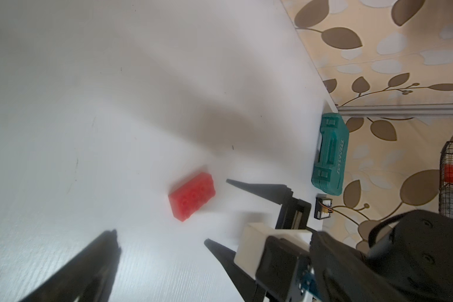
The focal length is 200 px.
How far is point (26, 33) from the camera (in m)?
0.15
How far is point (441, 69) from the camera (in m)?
0.55
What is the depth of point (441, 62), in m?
0.53
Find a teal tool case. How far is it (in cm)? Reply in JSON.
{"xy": [327, 178], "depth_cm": 61.2}
